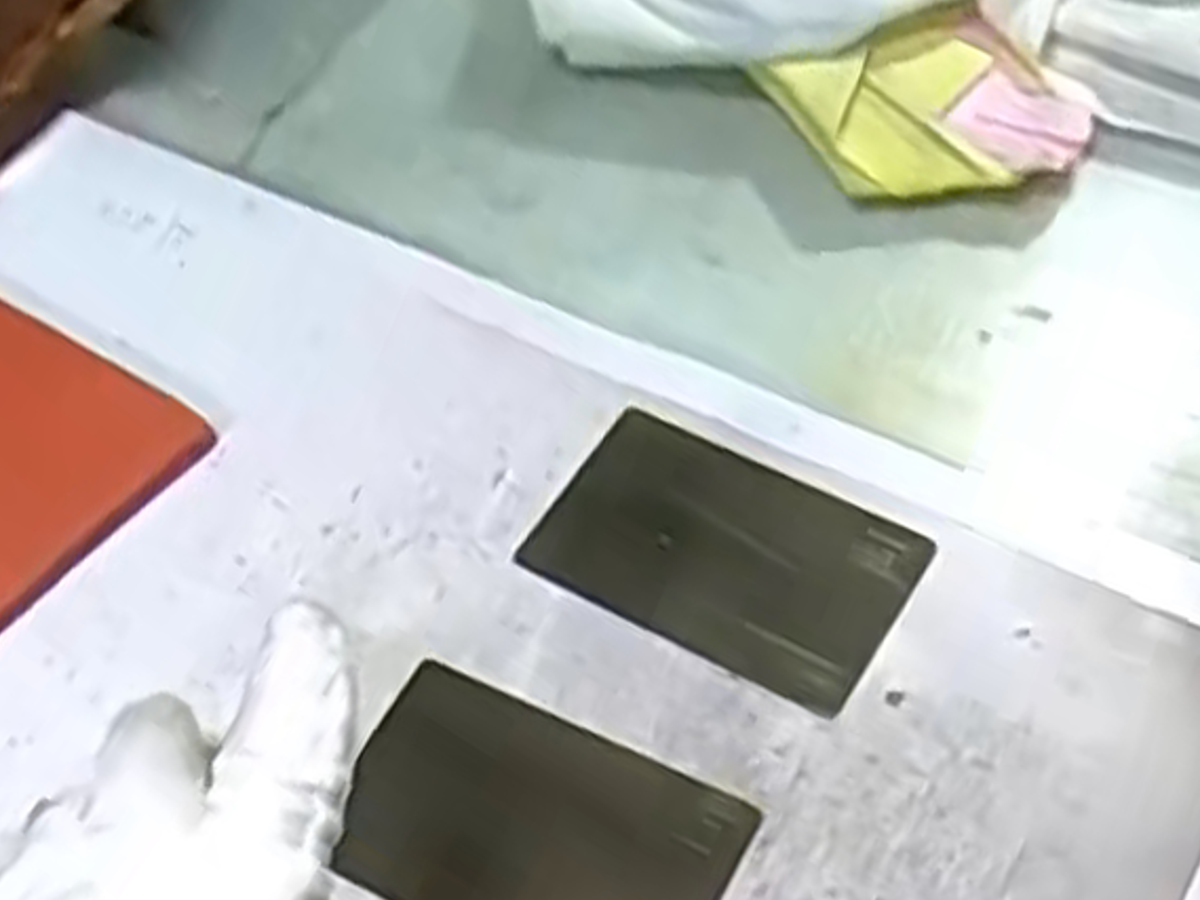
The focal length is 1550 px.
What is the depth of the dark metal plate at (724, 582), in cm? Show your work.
Edges: (571, 476), (888, 635)
True span: about 8.2 cm
Apparent span = sqrt((888 - 571)^2 + (635 - 476)^2) = 355 px
Distance from the camera = focal length * true span / apparent span = 1550 * 8.2 / 355 = 35.8 cm
